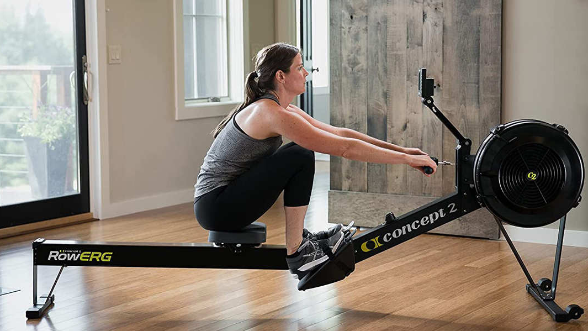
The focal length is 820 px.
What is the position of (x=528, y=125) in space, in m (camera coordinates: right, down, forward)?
(0.89, -0.15, 3.08)

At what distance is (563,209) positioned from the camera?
10.1 feet

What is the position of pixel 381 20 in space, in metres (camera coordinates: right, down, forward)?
(0.52, -0.87, 4.89)

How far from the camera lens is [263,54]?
3.26m

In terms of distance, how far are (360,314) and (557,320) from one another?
756 mm

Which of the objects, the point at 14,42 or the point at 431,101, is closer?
the point at 431,101

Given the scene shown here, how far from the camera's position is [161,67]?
589cm

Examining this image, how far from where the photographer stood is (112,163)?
18.3ft

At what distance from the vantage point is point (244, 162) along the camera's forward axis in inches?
124

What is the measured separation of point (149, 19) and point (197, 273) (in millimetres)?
2411

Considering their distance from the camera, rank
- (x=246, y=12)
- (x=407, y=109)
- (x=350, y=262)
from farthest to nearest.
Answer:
(x=246, y=12)
(x=407, y=109)
(x=350, y=262)

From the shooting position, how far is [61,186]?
5.33 m

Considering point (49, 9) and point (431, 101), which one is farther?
point (49, 9)

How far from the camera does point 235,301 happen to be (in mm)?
3479

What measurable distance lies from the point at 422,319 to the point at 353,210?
1960 millimetres

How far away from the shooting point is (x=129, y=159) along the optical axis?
5.71m

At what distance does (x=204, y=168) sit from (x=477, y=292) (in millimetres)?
1311

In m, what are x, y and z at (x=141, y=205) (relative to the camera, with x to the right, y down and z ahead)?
(-1.08, 0.29, 5.80)

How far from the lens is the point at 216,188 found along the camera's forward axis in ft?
10.4

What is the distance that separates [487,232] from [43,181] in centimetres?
276

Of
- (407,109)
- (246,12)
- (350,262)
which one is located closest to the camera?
(350,262)

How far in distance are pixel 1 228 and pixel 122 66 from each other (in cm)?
138

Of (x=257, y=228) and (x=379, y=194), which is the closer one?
(x=257, y=228)
